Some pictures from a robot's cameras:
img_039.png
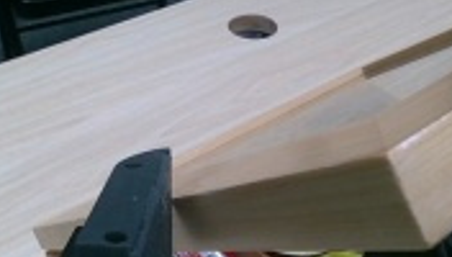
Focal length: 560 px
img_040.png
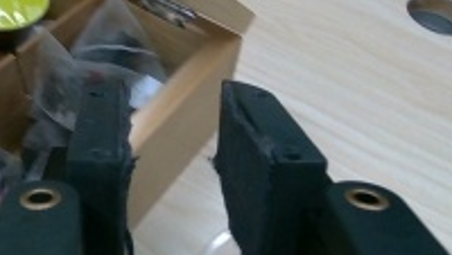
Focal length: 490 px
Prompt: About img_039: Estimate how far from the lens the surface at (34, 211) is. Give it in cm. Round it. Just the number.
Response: 37

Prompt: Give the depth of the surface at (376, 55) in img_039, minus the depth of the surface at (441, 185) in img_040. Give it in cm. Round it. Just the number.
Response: 23

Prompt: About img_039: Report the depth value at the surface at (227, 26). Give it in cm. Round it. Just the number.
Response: 57

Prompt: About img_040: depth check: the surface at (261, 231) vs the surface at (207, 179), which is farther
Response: surface at (207, 179)

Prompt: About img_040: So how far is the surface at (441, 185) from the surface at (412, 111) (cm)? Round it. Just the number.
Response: 5

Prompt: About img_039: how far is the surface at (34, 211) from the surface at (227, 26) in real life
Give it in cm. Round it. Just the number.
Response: 28

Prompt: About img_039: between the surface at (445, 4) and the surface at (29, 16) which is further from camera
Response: surface at (29, 16)

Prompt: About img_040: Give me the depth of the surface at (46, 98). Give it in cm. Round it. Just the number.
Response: 22

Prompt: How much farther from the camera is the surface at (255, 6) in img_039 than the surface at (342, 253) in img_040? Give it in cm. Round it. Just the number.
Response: 53

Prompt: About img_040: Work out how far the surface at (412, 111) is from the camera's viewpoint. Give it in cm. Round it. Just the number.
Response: 34

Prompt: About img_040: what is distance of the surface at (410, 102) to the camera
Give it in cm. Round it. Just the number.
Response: 35

